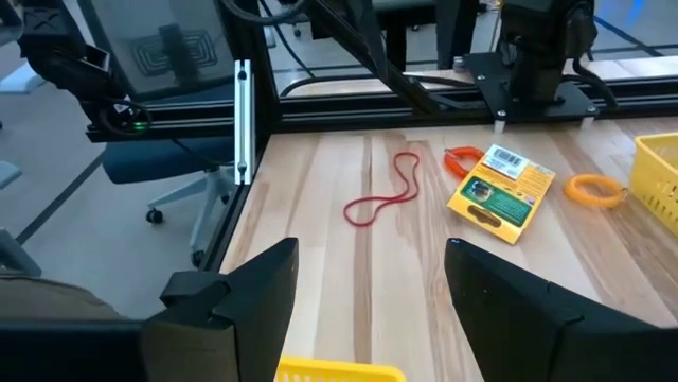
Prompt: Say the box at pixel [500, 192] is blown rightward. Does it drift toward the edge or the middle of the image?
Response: The edge

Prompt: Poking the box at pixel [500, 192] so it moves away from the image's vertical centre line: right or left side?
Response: Left

